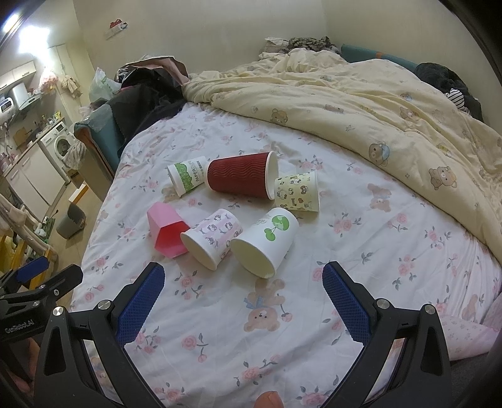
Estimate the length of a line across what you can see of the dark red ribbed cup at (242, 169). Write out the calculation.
Physical span ~ 6.9 cm
Edges: (239, 194), (245, 155)
Span in pixels = sqrt((245 - 239)**2 + (194 - 155)**2) = 39 px
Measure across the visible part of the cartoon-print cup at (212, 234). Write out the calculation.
Physical span ~ 5.7 cm
Edges: (200, 222), (229, 251)
Span in pixels = sqrt((229 - 200)**2 + (251 - 222)**2) = 41 px
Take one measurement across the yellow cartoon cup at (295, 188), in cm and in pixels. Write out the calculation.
Physical span ~ 5.5 cm
Edges: (294, 175), (298, 210)
Span in pixels = sqrt((298 - 294)**2 + (210 - 175)**2) = 35 px
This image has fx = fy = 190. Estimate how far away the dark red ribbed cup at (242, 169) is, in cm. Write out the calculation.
Distance from the camera = focal length * physical span / span in pixels = 190 * 6.9 / 39 = 33.6 cm
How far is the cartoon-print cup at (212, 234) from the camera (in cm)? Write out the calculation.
Distance from the camera = focal length * physical span / span in pixels = 190 * 5.7 / 41 = 26.4 cm
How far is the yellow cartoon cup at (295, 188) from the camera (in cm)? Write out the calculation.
Distance from the camera = focal length * physical span / span in pixels = 190 * 5.5 / 35 = 29.9 cm
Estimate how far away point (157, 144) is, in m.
0.563
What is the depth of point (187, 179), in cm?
37.0
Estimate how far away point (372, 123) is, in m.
0.337
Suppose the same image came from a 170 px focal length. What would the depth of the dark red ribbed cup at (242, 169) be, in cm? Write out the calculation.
Distance from the camera = focal length * physical span / span in pixels = 170 * 6.9 / 39 = 30.1 cm
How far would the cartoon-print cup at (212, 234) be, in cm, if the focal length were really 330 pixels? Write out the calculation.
Distance from the camera = focal length * physical span / span in pixels = 330 * 5.7 / 41 = 45.9 cm
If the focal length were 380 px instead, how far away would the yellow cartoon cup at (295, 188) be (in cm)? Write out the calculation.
Distance from the camera = focal length * physical span / span in pixels = 380 * 5.5 / 35 = 59.7 cm
